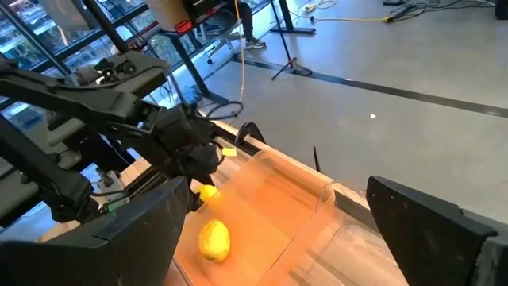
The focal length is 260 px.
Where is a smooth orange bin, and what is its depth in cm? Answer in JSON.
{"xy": [272, 205], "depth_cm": 50.5}
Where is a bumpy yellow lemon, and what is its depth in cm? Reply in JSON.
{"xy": [214, 234], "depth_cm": 45.0}
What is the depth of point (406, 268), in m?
0.085
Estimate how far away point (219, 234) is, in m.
0.450
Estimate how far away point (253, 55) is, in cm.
314.2
